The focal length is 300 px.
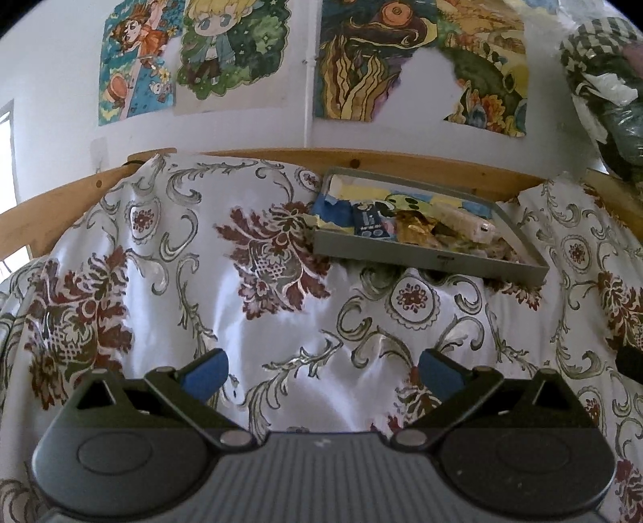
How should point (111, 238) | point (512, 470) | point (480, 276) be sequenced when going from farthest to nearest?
1. point (480, 276)
2. point (111, 238)
3. point (512, 470)

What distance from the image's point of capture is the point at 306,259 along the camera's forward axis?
0.375 meters

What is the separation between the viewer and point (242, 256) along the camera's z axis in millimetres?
330

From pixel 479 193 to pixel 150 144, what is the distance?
0.768 m

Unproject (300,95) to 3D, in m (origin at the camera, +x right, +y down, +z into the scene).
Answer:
(-0.050, -0.387, 0.540)

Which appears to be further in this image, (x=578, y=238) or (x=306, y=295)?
(x=578, y=238)

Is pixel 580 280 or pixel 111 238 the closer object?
pixel 111 238

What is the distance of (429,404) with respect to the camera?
26.9 cm

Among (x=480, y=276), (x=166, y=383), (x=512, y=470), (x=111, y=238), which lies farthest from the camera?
(x=480, y=276)

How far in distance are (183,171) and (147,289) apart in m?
0.195

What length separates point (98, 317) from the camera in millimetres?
210

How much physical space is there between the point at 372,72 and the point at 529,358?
23.80 inches

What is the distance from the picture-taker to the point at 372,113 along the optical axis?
563 mm

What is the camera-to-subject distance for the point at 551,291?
1.149 feet

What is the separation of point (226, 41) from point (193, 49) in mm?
80

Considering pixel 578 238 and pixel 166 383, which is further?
pixel 578 238

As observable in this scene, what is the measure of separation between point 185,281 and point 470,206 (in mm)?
539

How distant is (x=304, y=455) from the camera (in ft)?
0.177

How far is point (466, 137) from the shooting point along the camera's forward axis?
58.1 cm

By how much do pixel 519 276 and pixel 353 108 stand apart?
46.3cm

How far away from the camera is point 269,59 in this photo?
0.499 meters

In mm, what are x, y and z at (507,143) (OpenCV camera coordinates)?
(454, -336, 579)

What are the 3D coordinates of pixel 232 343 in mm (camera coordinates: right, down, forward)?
(-88, 61, 270)
